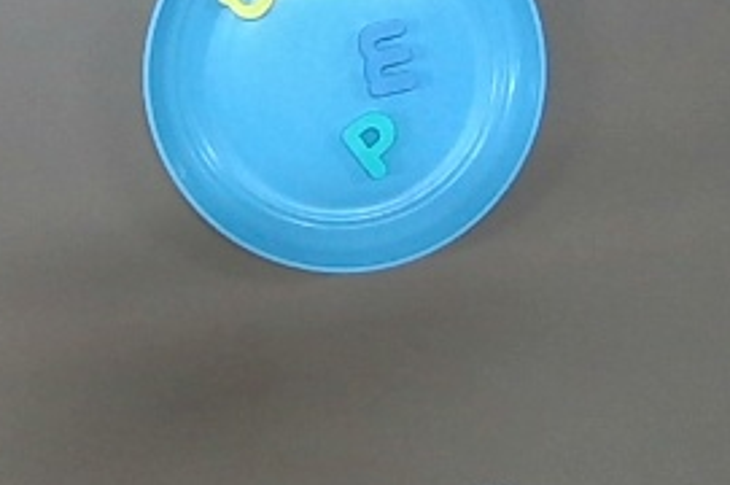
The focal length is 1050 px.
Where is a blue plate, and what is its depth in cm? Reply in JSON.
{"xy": [346, 52], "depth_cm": 52.9}
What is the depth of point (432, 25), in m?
0.525
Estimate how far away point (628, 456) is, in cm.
55.8
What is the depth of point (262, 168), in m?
0.536
